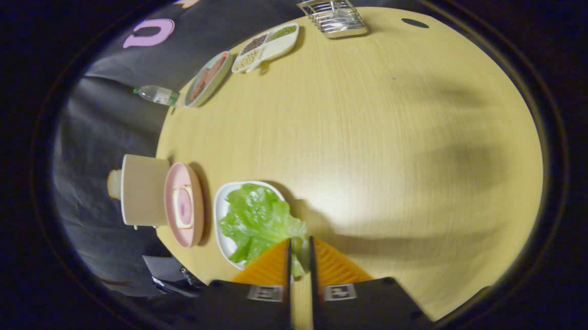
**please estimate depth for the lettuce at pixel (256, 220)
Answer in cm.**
That's 17.2 centimeters.

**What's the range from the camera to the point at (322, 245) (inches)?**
4.7 inches or so.

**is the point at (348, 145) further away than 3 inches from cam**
Yes

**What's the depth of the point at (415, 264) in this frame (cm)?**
It's roughly 9.9 centimeters from the lens.

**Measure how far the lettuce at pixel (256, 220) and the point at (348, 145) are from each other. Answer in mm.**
Straight line: 133 millimeters.

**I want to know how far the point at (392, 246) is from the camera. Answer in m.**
Roughly 0.117 meters from the viewpoint.

